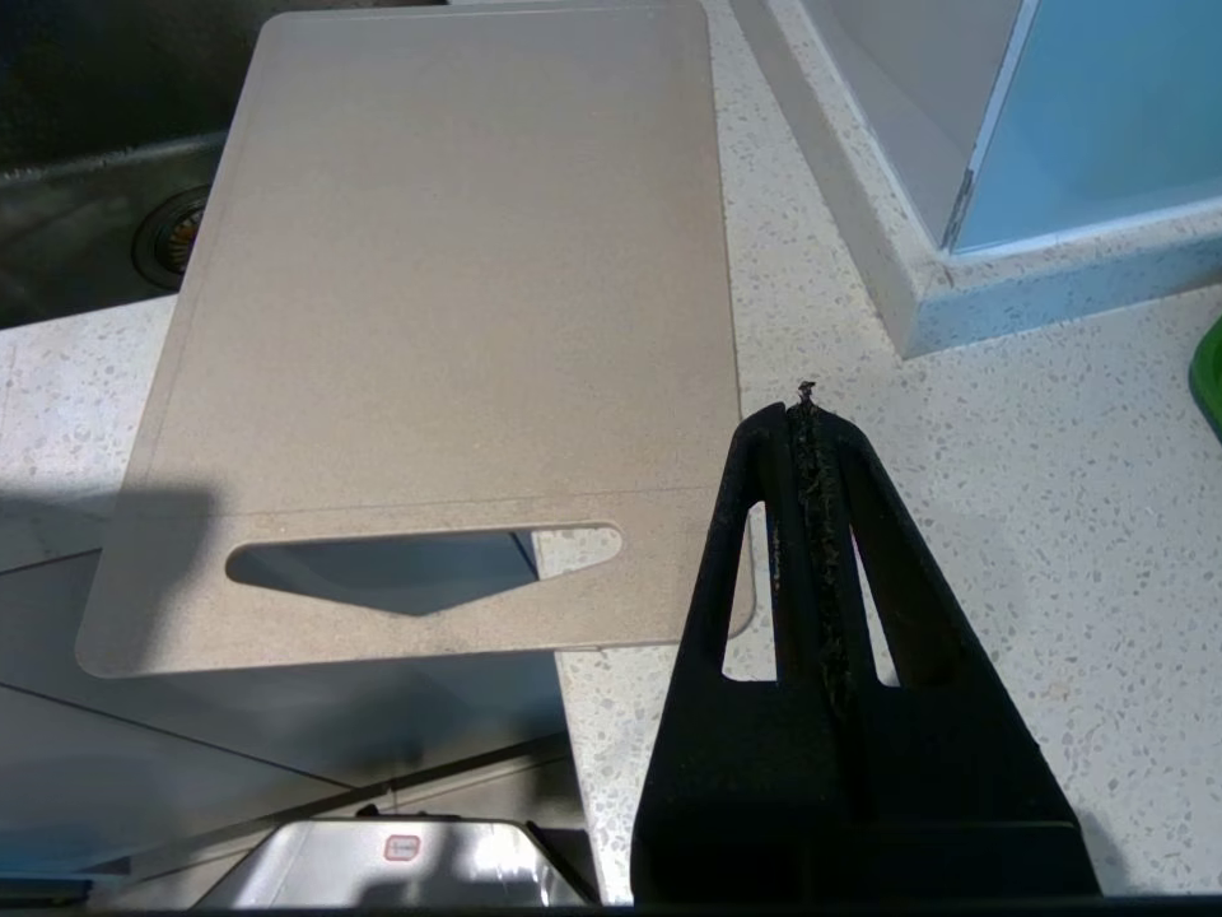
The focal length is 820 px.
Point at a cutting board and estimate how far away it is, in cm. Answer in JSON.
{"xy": [447, 364], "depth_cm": 33.8}
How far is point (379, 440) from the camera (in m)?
0.325
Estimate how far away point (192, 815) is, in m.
0.845
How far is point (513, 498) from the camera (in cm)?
31.3
